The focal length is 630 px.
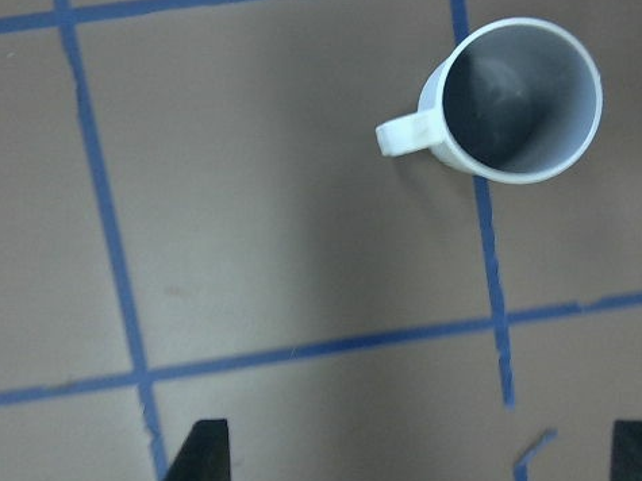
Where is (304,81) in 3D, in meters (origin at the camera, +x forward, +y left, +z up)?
(0.395, 0.010, 0.101)

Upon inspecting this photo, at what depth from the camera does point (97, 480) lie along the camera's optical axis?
438 millimetres

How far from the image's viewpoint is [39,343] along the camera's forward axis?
424 millimetres

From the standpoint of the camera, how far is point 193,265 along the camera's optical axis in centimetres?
41.4

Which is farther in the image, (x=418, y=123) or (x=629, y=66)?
(x=629, y=66)

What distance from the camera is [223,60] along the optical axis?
39.4cm

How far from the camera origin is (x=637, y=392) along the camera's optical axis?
1.385 ft

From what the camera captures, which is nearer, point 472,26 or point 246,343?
point 472,26

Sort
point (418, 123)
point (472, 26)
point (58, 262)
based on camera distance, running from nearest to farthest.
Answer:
point (418, 123), point (472, 26), point (58, 262)

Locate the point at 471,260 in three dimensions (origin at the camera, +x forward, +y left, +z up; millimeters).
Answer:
(410, -99, -13)

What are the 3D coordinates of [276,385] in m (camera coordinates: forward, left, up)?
(0.426, 0.029, -0.096)

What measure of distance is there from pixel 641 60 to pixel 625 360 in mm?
201

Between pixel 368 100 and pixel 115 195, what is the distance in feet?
0.563

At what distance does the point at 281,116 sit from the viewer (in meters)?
0.398

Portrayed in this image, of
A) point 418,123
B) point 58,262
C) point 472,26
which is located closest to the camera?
point 418,123

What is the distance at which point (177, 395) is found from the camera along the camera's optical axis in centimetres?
42.8

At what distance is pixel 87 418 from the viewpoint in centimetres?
43.1

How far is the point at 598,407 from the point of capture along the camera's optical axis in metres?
0.424

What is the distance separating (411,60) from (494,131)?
0.231ft

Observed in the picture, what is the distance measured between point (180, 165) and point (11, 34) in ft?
0.422

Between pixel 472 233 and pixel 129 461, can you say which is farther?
pixel 129 461

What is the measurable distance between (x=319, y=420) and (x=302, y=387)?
0.087 feet

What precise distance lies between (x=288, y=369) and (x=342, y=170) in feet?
0.449
